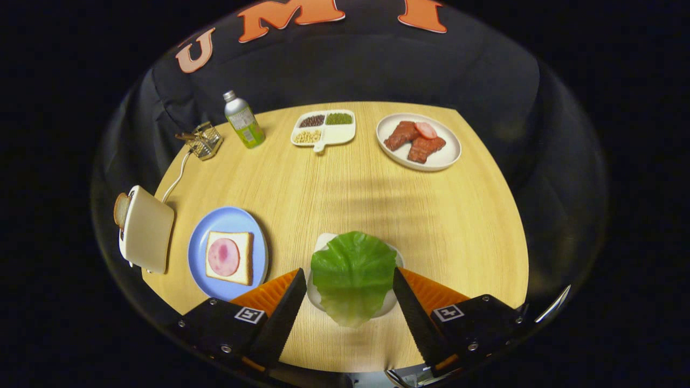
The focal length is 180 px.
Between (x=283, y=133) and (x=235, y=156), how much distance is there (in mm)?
157

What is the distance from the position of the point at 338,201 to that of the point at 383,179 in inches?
3.87

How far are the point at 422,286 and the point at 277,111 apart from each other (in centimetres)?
68.8

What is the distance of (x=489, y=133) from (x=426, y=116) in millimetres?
369

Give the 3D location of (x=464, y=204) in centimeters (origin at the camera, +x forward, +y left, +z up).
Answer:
(28.8, -22.0, -0.8)

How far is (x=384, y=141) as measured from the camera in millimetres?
366

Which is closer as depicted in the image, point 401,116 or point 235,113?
point 235,113

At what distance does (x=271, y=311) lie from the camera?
75mm

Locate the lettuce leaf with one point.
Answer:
(353, 275)

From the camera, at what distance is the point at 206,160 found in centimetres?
42.3

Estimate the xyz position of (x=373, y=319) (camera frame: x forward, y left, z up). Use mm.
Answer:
(199, -34, -196)

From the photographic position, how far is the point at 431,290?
0.10 meters

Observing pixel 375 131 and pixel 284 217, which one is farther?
pixel 375 131

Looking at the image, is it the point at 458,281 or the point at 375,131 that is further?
the point at 375,131

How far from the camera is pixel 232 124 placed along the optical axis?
0.32 m

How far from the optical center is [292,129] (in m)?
0.45

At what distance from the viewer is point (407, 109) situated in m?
0.47

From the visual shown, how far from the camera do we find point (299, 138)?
40.0 centimetres
